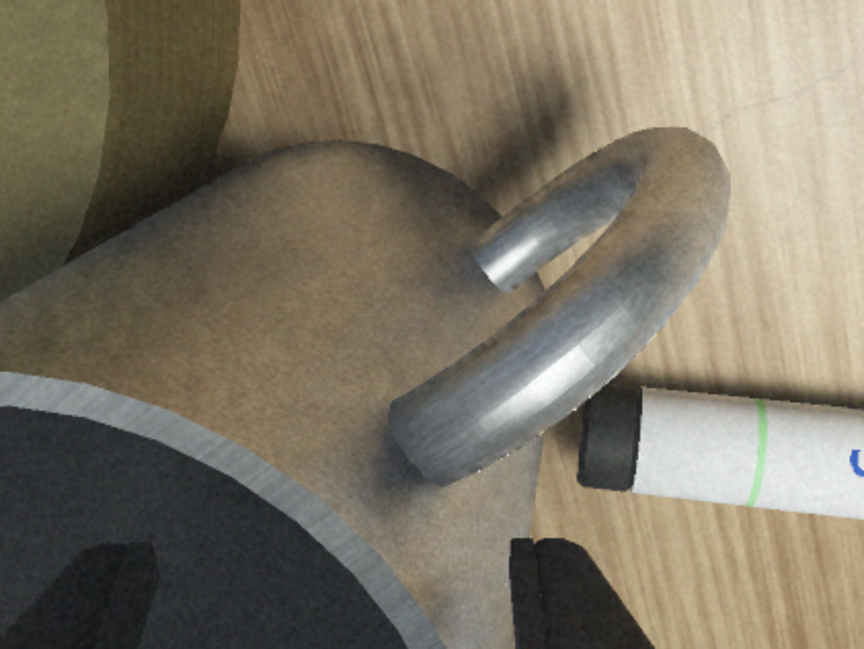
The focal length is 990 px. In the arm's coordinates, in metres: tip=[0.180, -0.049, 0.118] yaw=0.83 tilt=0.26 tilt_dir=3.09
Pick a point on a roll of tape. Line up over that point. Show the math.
Roll of tape: at (52, 91)
Going straight down, the gripper lands at: (467, 266)
Gap right in the image ≈ -0.048 m
Gap up in the image ≈ 0.035 m
Image right, in the arm's axes = (cos(yaw), sin(yaw)) = (cos(0.83), sin(0.83)) = (0.675, 0.738)
Image up, in the arm's axes = (-sin(yaw), cos(yaw)) = (-0.738, 0.675)
Move = gap right · image right + gap up · image up = -0.048 · (0.675, 0.738) + 0.035 · (-0.738, 0.675) = (-0.058, -0.012) m
Goal = tip + move = (0.180, -0.049) + (-0.058, -0.012) = (0.122, -0.061) m
Distance to move = √((-0.058)² + (-0.012)²) = 0.059 m
Lined up before moving (within 0.02 m)? 0.059 ≥ 0.02, so no
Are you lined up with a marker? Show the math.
Marker: at (836, 461)
Going straight down, the gripper lands at: (467, 266)
Gap right in the image ≈ 0.063 m
Gap up in the image ≈ -0.027 m
Image right, in the arm's axes = (cos(yaw), sin(yaw)) = (cos(0.83), sin(0.83)) = (0.675, 0.738)
Image up, in the arm's axes = (-sin(yaw), cos(yaw)) = (-0.738, 0.675)
Move = gap right · image right + gap up · image up = 0.063 · (0.675, 0.738) + (-0.027) · (-0.738, 0.675) = (0.062, 0.028) m
Goal = tip + move = (0.180, -0.049) + (0.062, 0.028) = (0.242, -0.021) m
Distance to move = √(0.062² + 0.028²) = 0.068 m
Lined up (within 0.02 m)? 0.068 ≥ 0.02, so no
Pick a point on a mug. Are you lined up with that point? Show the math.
Mug: at (251, 619)
Going straight down, the gripper lands at: (467, 266)
Gap right in the image ≈ -0.032 m
Gap up in the image ≈ -0.052 m
Image right, in the arm's axes = (cos(yaw), sin(yaw)) = (cos(0.83), sin(0.83)) = (0.675, 0.738)
Image up, in the arm's axes = (-sin(yaw), cos(yaw)) = (-0.738, 0.675)
Move = gap right · image right + gap up · image up = -0.032 · (0.675, 0.738) + (-0.052) · (-0.738, 0.675) = (0.017, -0.059) m
Goal = tip + move = (0.180, -0.049) + (0.017, -0.059) = (0.197, -0.108) m
Distance to move = √(0.017² + (-0.059)²) = 0.061 m
Lined up (within 0.02 m)? 0.061 ≥ 0.02, so no
